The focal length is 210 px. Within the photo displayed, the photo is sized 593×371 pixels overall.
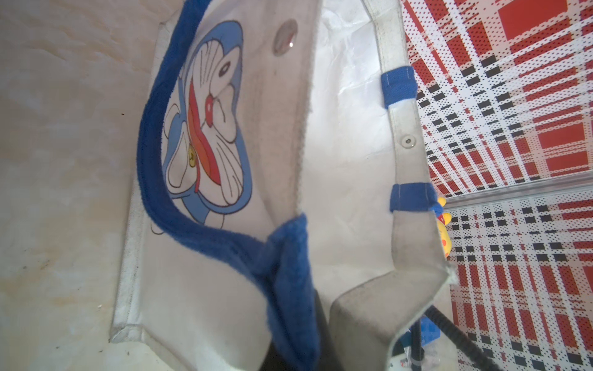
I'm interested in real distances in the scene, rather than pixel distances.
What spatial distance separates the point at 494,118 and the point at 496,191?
359 millimetres

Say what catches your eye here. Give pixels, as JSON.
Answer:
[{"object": "blue handle", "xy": [288, 257]}]

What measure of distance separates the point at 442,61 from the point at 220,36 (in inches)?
19.85

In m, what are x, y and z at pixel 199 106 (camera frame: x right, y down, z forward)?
(-0.068, -0.049, 0.143)

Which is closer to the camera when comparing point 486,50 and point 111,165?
point 111,165

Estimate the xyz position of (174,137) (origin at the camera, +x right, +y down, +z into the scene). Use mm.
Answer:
(-102, -35, 170)

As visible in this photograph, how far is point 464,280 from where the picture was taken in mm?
739

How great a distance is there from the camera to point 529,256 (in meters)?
0.644

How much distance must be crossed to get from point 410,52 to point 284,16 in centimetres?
47.8

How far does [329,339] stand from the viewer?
0.215 feet

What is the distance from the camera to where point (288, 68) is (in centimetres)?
8.4

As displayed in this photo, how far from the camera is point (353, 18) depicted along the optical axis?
239 mm

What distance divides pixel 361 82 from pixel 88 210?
1.050 ft

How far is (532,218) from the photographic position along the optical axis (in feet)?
2.208

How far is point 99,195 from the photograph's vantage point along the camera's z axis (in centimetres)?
21.0

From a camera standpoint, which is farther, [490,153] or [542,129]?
[490,153]

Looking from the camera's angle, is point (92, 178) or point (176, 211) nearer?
point (176, 211)

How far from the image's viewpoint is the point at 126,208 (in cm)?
22.0
